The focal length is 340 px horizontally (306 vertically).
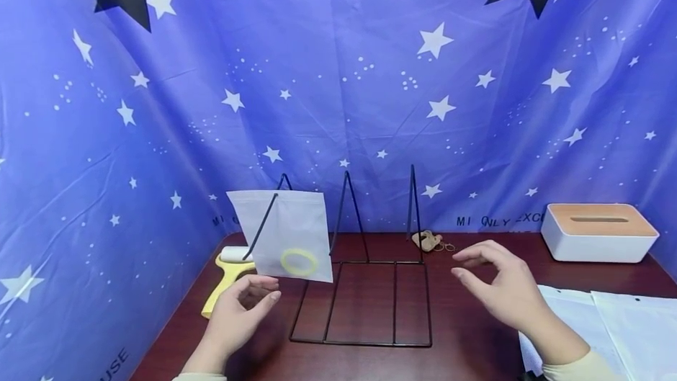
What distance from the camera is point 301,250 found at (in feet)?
2.114

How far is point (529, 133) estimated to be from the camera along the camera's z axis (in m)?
0.643

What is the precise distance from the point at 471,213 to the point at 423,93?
0.375 m

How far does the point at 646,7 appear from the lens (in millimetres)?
483

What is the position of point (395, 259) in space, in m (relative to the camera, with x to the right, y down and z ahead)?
(0.130, 0.173, 0.748)

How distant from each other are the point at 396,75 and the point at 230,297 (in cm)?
47.6

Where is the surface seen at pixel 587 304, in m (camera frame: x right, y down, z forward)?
(0.465, 0.236, 0.584)

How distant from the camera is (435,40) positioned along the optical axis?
51.0 centimetres

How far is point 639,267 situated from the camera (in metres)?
0.647

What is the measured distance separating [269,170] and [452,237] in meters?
0.553

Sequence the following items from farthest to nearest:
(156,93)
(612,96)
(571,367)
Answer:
(156,93), (612,96), (571,367)

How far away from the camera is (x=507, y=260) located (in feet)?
1.405

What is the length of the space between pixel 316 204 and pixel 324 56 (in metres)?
0.269

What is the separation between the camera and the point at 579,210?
0.691m

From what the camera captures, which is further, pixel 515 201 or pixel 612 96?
pixel 515 201

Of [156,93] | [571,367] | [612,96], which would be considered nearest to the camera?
[571,367]

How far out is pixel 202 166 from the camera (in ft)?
2.612

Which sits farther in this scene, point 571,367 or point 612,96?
point 612,96

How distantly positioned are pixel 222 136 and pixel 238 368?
48.5cm

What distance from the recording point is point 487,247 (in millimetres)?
462

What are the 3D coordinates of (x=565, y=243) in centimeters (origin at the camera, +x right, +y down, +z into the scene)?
(46.4, 12.1, 64.5)

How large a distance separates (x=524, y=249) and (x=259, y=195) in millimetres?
608

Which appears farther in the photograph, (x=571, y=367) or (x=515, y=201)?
(x=515, y=201)
